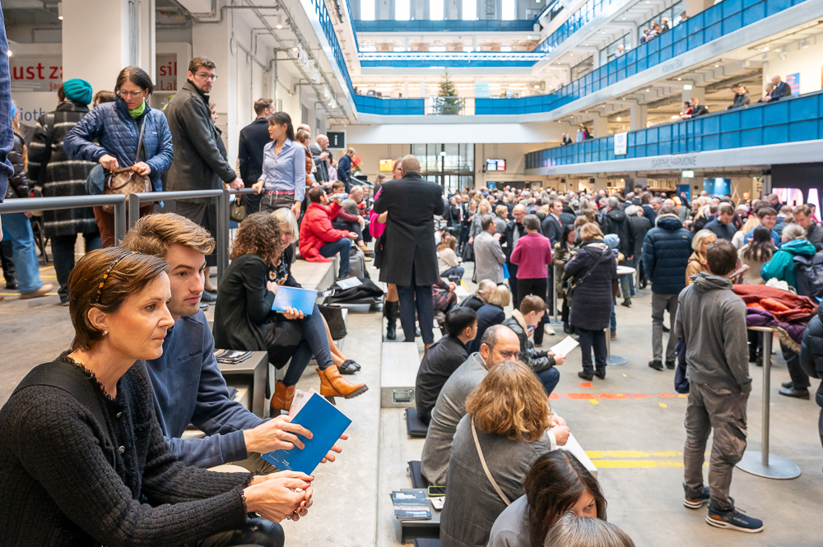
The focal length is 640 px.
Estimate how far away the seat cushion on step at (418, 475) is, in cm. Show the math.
Endpoints: (414, 460), (421, 488)
True span ~ 20.7 cm
Apparent span = sqrt((421 - 414)**2 + (488 - 460)**2) = 29 px
Depth = focal length * true span / apparent span = 640 * 20.7 / 29 = 456.8 cm
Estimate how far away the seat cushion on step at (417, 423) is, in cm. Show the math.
Endpoints: (414, 407), (414, 438)
True span ~ 26.4 cm
Apparent span = 438 - 407 = 31 px
Depth = focal length * true span / apparent span = 640 * 26.4 / 31 = 545.0 cm
